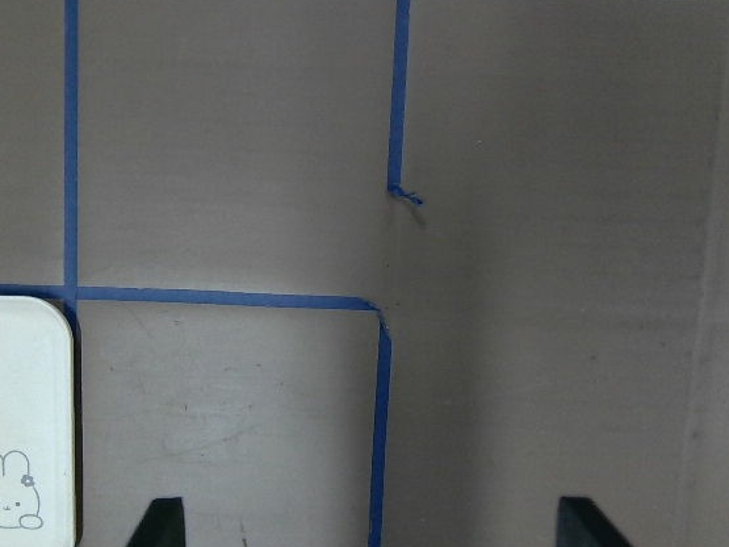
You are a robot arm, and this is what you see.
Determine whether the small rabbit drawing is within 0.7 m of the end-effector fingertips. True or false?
True.
